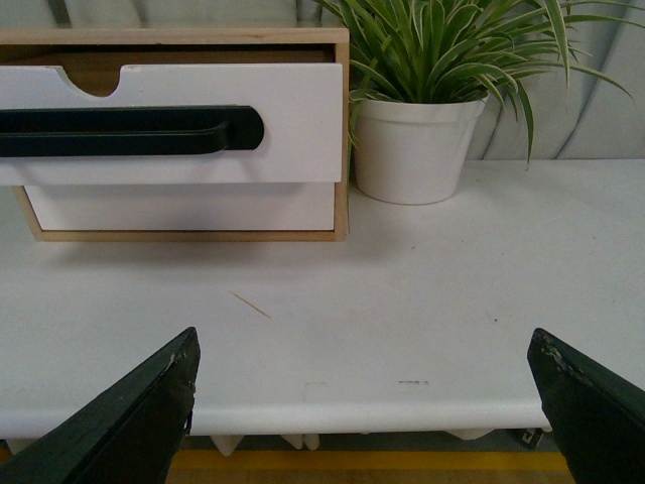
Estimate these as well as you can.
What's the approach-axis offset to the plant pot located at <413, 150> from the fingertips? (Unit: millimetres) A rough figure will do.
=> Something like 395mm.
Operator check: the plant pot located at <413, 150> left or right of TCP?
=> From what I can see, right.
